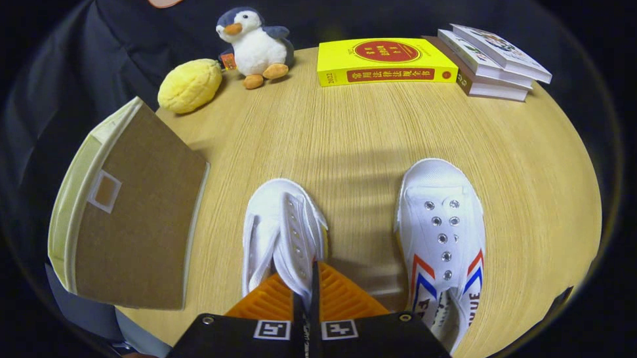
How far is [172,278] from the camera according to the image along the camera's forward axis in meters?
0.191

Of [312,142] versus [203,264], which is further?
[312,142]

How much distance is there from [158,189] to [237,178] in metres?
0.114

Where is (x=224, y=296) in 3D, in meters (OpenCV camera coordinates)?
(-0.107, 0.158, 0.199)

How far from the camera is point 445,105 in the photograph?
0.936ft

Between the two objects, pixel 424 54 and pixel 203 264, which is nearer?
pixel 203 264

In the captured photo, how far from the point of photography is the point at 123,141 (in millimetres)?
149

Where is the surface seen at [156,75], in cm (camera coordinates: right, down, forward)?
(-72.5, -54.1, 65.7)

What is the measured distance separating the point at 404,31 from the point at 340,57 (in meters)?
0.333

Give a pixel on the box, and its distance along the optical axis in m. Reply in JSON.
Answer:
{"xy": [132, 221], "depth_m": 0.153}

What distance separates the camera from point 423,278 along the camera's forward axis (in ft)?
0.456

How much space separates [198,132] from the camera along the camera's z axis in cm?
37.5

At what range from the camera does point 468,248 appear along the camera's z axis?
5.52 inches

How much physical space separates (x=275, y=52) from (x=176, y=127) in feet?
0.978

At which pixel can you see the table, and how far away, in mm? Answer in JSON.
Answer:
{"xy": [351, 136], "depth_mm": 286}

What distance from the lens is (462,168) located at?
8.87 inches

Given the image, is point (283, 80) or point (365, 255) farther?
point (283, 80)

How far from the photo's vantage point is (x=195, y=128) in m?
0.386

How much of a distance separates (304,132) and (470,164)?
236mm
